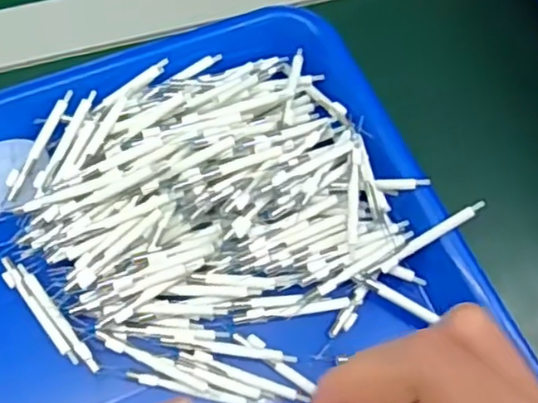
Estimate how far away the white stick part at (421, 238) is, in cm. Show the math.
Edge pixels: (378, 269), (484, 200)
Actual size ≈ 5.8 cm
Apparent size = √((484 − 378)² + (269 − 200)²) = 126 px
Focal length ≈ 660 px
Depth = focal length × actual size ÷ apparent size = 660 × 5.8 ÷ 126 = 30.4 cm
